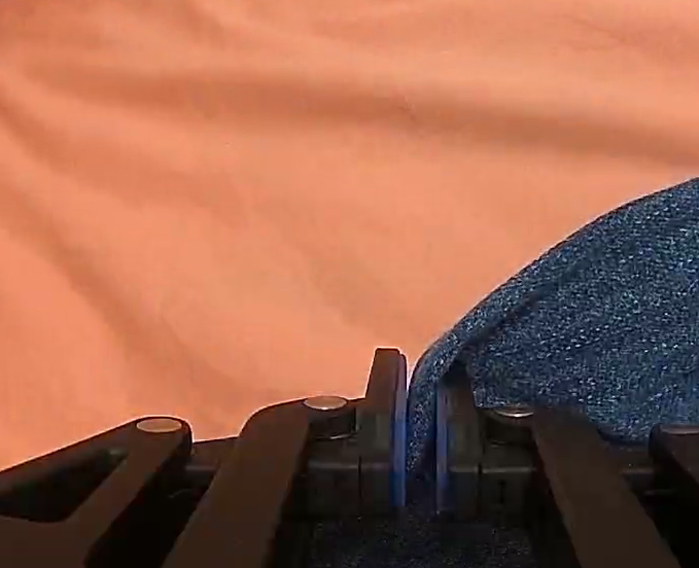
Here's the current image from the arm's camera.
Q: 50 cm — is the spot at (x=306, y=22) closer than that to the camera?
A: yes
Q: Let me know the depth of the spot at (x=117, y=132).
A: approximately 37.8 cm
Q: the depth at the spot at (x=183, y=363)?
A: approximately 28.8 cm
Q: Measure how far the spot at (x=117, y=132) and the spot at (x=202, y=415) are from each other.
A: approximately 17.7 cm
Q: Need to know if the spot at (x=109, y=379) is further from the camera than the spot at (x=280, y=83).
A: no
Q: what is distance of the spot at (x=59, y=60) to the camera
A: approximately 44.2 cm
